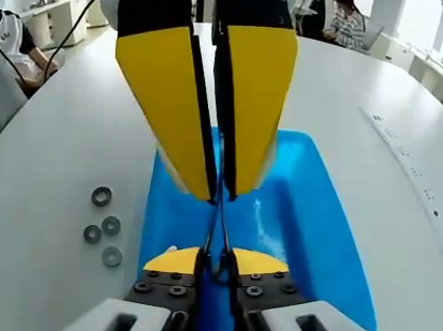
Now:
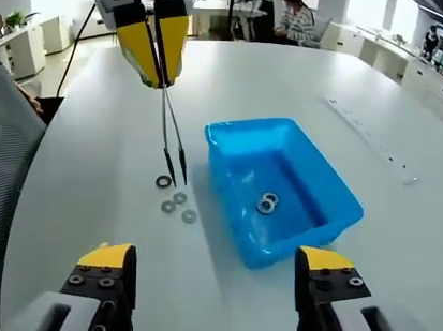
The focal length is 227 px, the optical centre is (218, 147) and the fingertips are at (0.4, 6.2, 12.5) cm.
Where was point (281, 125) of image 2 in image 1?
[295, 143]
